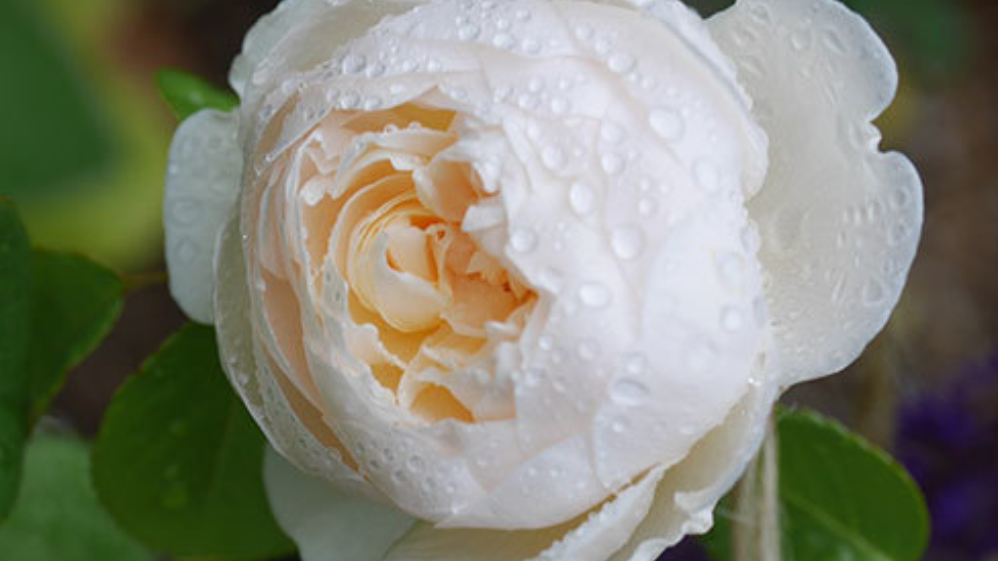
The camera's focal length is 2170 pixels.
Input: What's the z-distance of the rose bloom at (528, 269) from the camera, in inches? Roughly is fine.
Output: About 9 inches
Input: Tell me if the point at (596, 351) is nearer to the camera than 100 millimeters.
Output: No
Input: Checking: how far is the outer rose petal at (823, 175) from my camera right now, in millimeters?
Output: About 242 millimeters
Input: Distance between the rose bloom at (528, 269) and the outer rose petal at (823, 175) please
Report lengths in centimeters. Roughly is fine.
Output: About 4 centimeters
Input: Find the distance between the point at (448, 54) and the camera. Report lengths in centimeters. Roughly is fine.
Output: About 23 centimeters
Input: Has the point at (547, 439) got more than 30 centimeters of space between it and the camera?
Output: No
